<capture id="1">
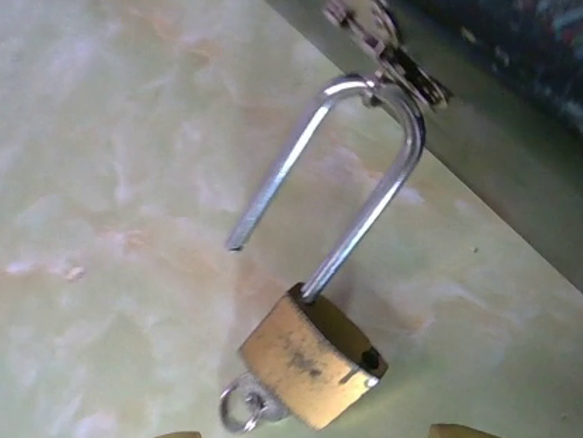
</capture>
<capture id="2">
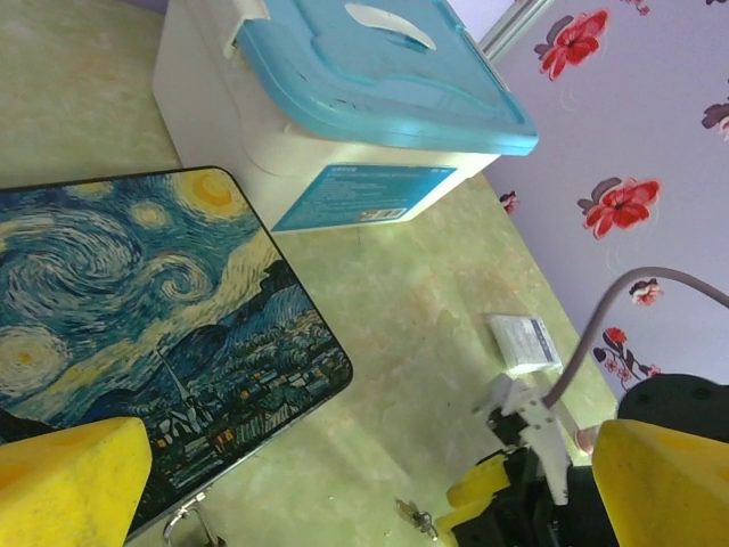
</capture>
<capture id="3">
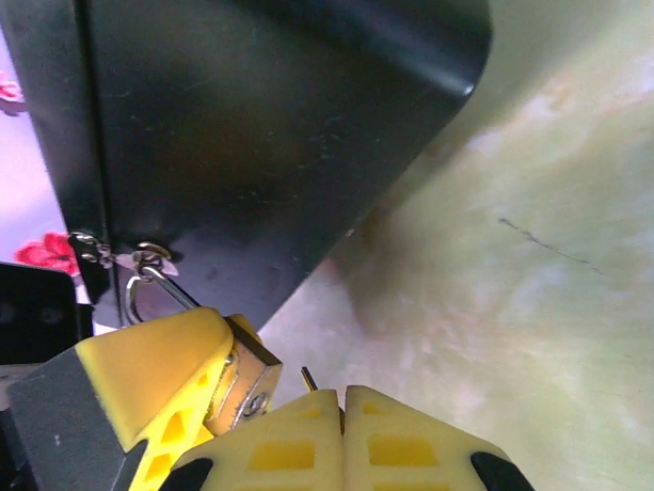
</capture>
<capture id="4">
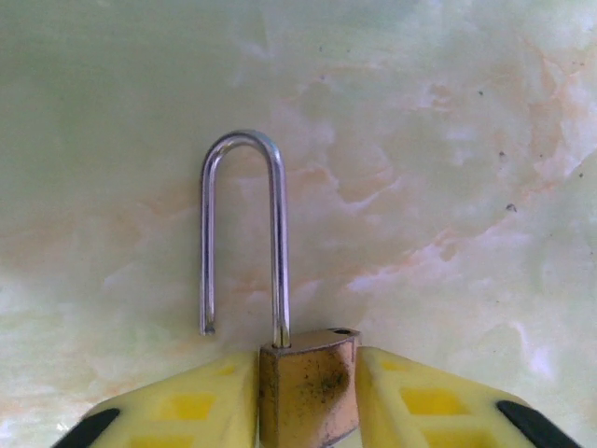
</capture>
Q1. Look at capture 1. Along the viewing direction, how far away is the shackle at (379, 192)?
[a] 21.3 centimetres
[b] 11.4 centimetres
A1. [b] 11.4 centimetres

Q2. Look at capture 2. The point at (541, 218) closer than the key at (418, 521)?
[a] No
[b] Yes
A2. [a] No

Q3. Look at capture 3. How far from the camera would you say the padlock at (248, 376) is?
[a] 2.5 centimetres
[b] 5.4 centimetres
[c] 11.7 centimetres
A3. [c] 11.7 centimetres

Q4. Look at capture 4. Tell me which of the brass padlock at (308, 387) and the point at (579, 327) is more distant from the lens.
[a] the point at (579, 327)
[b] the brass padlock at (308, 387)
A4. [a] the point at (579, 327)

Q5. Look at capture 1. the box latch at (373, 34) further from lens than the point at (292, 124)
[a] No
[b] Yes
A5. [a] No

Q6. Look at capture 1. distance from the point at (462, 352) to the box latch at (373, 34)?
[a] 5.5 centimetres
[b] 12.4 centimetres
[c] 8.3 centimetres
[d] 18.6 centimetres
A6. [c] 8.3 centimetres

